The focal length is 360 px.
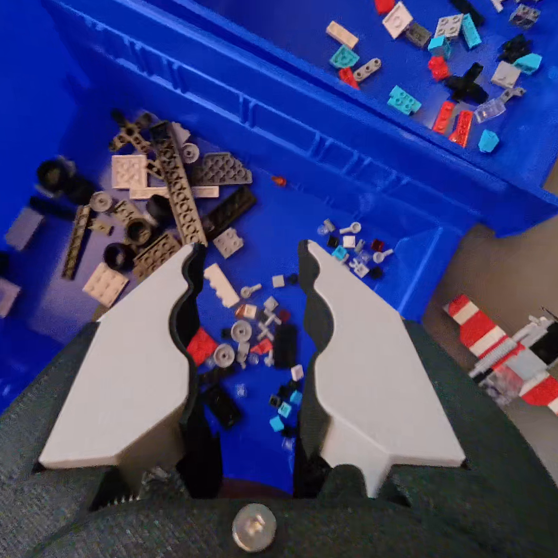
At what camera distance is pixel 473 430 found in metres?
0.069

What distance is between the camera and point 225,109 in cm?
21.7

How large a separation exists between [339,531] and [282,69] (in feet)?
0.593

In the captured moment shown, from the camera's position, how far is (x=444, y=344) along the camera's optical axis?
0.277 m

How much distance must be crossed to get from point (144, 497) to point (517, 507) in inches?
2.30

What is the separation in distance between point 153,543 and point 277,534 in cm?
1.7

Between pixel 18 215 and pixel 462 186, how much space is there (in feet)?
0.945

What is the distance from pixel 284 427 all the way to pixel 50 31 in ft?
0.986

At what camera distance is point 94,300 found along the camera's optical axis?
0.257 m

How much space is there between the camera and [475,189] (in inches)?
7.34

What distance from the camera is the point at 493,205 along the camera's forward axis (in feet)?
0.625

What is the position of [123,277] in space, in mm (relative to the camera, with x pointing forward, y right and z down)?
(255, -114, -1)

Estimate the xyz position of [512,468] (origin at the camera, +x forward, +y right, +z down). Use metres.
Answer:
(0.063, 0.039, 0.032)

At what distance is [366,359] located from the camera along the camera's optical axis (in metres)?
0.083

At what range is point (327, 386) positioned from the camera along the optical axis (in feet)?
0.249

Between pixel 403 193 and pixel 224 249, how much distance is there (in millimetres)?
121

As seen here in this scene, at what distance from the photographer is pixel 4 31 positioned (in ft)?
0.623

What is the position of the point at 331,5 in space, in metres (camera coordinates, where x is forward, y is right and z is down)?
(0.282, 0.039, -0.208)
